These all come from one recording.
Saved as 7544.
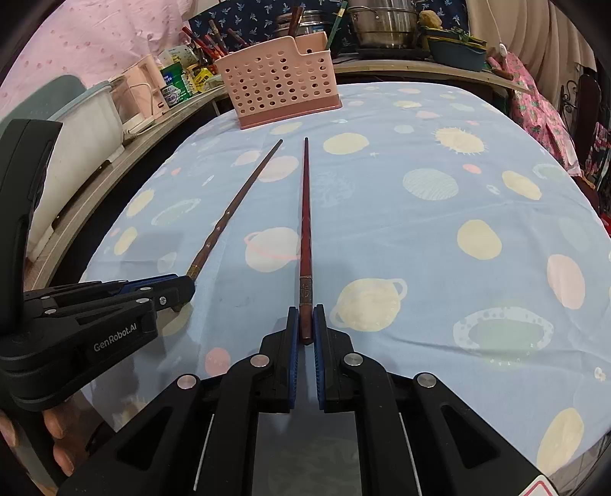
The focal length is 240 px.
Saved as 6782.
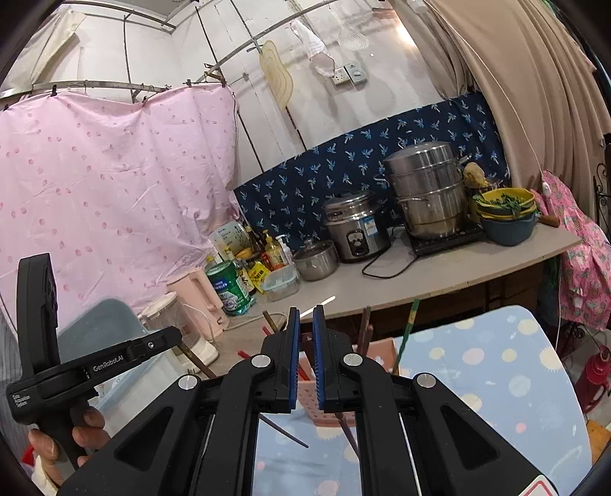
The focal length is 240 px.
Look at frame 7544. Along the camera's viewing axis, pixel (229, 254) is 176 millimetres out.
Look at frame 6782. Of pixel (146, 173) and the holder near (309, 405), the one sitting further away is pixel (146, 173).
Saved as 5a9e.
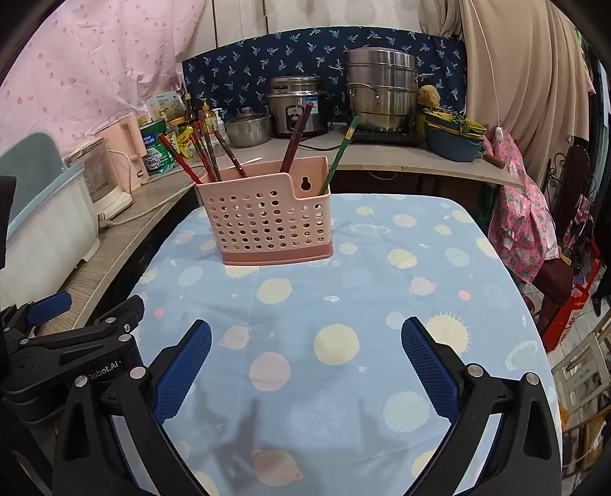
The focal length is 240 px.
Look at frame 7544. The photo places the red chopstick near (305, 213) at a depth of 180 millimetres.
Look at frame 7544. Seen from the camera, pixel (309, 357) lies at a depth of 115 millimetres.
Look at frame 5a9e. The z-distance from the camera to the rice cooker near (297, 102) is 750 millimetres.
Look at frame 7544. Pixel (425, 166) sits 190 millimetres from the camera.
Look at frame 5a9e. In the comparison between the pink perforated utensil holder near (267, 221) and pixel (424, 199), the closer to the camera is the pink perforated utensil holder near (267, 221).
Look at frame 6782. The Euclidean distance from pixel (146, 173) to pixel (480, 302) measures 1373 millimetres.
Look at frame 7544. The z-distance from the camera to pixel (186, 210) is 238 millimetres.
